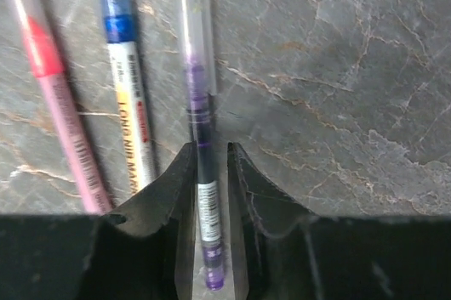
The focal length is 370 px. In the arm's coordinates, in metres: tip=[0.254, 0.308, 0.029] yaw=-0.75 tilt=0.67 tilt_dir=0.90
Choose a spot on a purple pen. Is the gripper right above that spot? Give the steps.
Purple pen: pixel (198, 107)
Going straight down, the gripper lands at: (216, 135)
Error right in the image ≈ -0.007 m
Error up in the image ≈ 0.014 m
Image right, in the arm's axes = (cos(yaw), sin(yaw)) = (cos(-0.75), sin(-0.75)) = (0.732, -0.682)
Image up, in the arm's axes = (-sin(yaw), cos(yaw)) = (0.682, 0.732)
Move = error right × image right + error up × image up = -0.007 × (0.732, -0.682) + 0.014 × (0.682, 0.732) = (0.004, 0.015) m
Goal = tip + move = (0.254, 0.308) + (0.004, 0.015) = (0.258, 0.323) m
Length of the move = √(0.004² + 0.015²) = 0.016 m
Lined up (within 0.02 m)? 0.016 < 0.02, so yes
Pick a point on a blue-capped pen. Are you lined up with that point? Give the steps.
Blue-capped pen: pixel (126, 98)
Going straight down, the gripper lands at: (216, 135)
Error right in the image ≈ -0.038 m
Error up in the image ≈ 0.019 m
Image right, in the arm's axes = (cos(yaw), sin(yaw)) = (cos(-0.75), sin(-0.75)) = (0.732, -0.682)
Image up, in the arm's axes = (-sin(yaw), cos(yaw)) = (0.682, 0.732)
Move = error right × image right + error up × image up = -0.038 × (0.732, -0.682) + 0.019 × (0.682, 0.732) = (-0.015, 0.040) m
Goal = tip + move = (0.254, 0.308) + (-0.015, 0.040) = (0.239, 0.348) m
Length of the move = √((-0.015)² + 0.040²) = 0.043 m
Lined up (within 0.02 m)? 0.043 ≥ 0.02, so no
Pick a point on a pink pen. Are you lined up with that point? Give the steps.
Pink pen: pixel (62, 133)
Going straight down, the gripper lands at: (216, 135)
Error right in the image ≈ -0.069 m
Error up in the image ≈ 0.002 m
Image right, in the arm's axes = (cos(yaw), sin(yaw)) = (cos(-0.75), sin(-0.75)) = (0.732, -0.682)
Image up, in the arm's axes = (-sin(yaw), cos(yaw)) = (0.682, 0.732)
Move = error right × image right + error up × image up = -0.069 × (0.732, -0.682) + 0.002 × (0.682, 0.732) = (-0.049, 0.049) m
Goal = tip + move = (0.254, 0.308) + (-0.049, 0.049) = (0.205, 0.357) m
Length of the move = √((-0.049)² + 0.049²) = 0.069 m
Lined up (within 0.02 m)? 0.069 ≥ 0.02, so no
